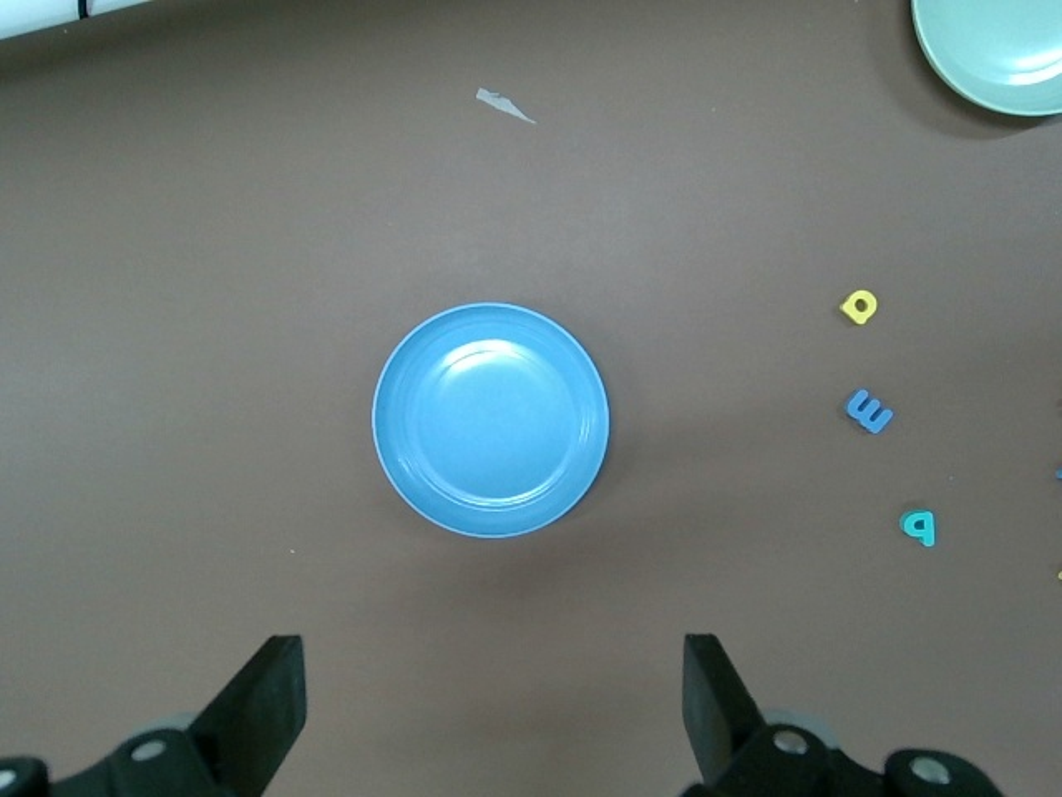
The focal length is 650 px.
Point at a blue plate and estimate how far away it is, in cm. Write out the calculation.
Position in the image: (492, 405)
Edges: (374, 420), (608, 420)
Span in the image = 608 - 374 = 234 px
Real span ≈ 19.7 cm
Depth = focal length · real span / span in the image = 650 · 19.7 / 234 = 54.7 cm
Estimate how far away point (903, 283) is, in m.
0.54
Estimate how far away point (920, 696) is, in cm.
57.4
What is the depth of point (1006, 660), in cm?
56.7
